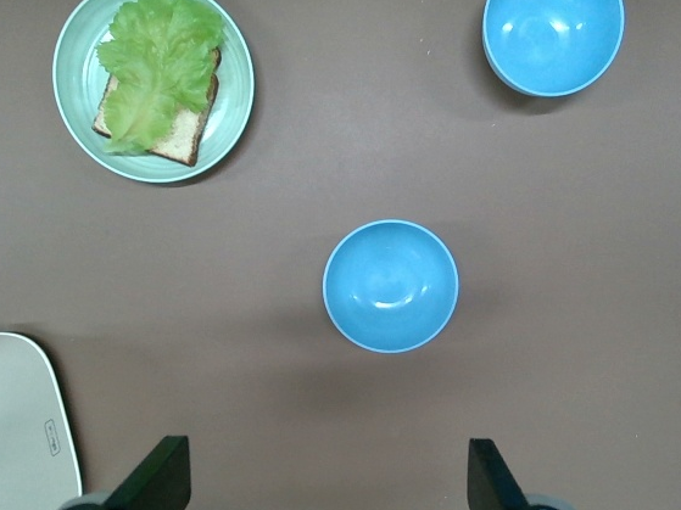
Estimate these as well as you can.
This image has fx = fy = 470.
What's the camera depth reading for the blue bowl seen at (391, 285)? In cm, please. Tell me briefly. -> About 50.8 centimetres from the camera.
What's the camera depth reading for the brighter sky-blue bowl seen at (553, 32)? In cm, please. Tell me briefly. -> About 48.5 centimetres from the camera.
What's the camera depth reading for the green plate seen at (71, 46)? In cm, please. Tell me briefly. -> About 49.0 centimetres from the camera.
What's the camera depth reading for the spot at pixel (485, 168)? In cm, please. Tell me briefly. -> About 50.5 centimetres from the camera.
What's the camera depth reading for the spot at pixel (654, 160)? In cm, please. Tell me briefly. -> About 49.8 centimetres from the camera.
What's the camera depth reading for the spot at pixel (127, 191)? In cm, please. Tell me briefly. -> About 51.8 centimetres from the camera.
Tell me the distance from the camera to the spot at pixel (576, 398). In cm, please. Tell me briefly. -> Approximately 52.5 centimetres.
